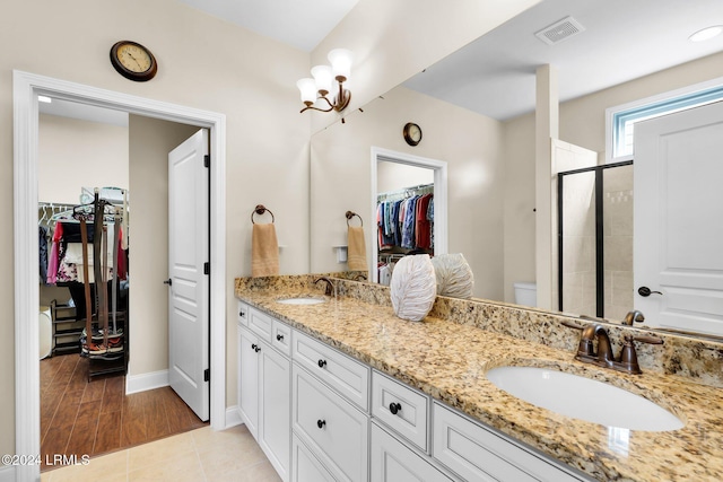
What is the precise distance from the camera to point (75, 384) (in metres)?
2.92

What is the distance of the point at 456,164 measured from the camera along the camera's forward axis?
1.59 m

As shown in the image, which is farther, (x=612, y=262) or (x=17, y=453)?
(x=17, y=453)

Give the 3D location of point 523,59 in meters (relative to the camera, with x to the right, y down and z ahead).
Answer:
(0.60, -0.68, 1.29)

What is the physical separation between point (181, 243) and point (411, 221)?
1834mm

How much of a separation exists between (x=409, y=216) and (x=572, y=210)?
0.82 metres

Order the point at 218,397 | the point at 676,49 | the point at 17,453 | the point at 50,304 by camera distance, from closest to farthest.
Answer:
the point at 676,49 < the point at 17,453 < the point at 218,397 < the point at 50,304

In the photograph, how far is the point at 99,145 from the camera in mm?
4191

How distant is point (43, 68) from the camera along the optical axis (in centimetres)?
175

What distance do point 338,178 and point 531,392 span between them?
179cm

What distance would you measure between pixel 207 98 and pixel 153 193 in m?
1.15

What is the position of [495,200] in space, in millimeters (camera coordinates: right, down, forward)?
(550, -167, 1426)

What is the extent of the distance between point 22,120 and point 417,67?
197 cm

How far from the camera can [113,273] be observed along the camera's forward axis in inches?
128

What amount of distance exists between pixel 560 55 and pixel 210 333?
2.40 meters

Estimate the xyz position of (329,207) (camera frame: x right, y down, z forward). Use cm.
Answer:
(-23, -24, 249)

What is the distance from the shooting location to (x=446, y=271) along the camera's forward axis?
161 centimetres

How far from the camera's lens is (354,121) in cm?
227

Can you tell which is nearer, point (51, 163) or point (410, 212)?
point (410, 212)

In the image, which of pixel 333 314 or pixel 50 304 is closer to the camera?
pixel 333 314

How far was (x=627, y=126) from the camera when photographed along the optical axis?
0.99 metres

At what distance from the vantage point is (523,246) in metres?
1.30

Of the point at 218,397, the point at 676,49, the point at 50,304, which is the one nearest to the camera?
the point at 676,49
